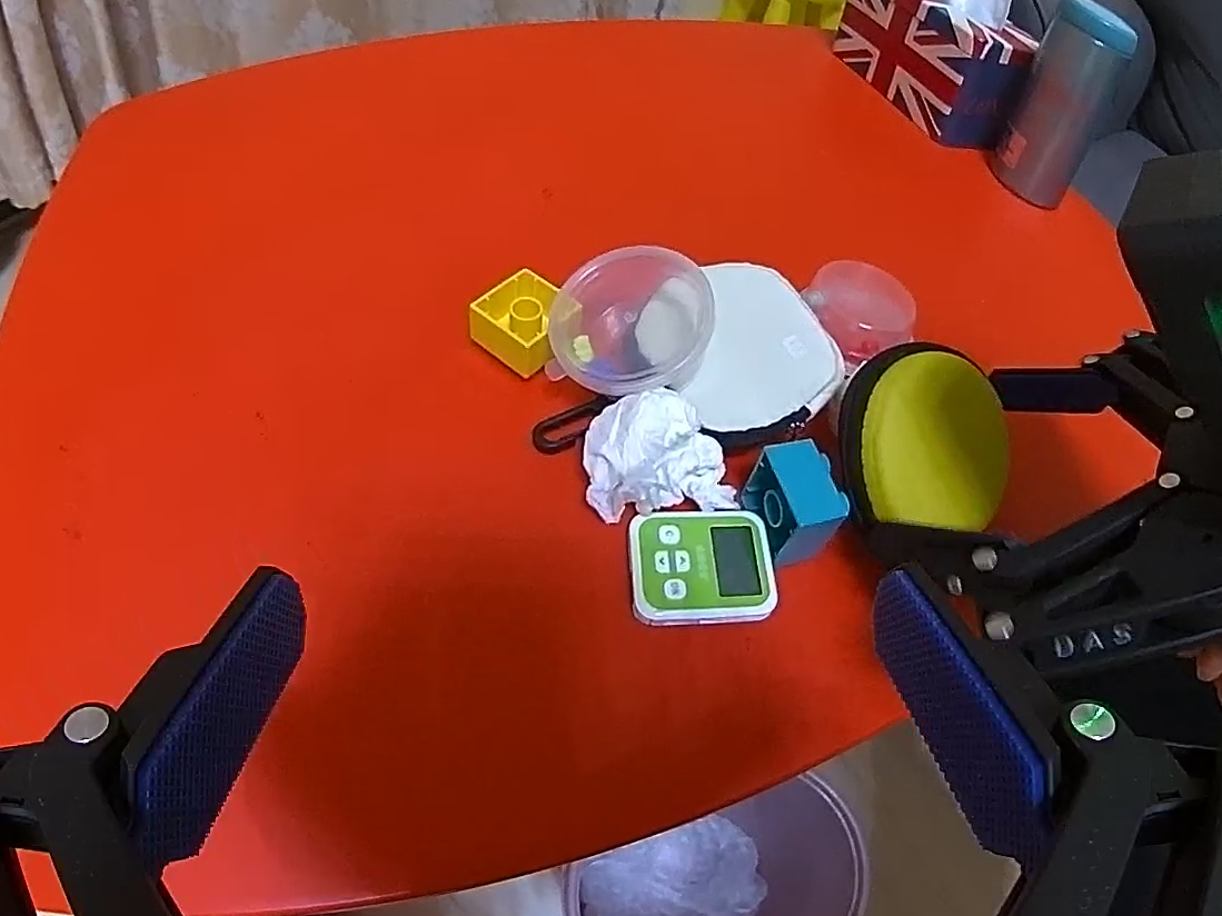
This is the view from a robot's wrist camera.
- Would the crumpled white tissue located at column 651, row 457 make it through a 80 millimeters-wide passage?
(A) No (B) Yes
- B
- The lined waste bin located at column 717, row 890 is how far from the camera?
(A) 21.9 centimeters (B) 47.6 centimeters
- B
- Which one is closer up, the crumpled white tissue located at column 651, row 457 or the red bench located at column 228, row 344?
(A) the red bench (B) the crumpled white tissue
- B
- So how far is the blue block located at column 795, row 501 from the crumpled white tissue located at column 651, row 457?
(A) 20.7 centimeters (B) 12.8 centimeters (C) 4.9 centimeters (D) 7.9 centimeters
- C
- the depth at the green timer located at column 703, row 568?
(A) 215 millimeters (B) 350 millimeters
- A
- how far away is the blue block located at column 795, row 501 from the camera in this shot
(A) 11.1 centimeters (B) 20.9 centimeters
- B
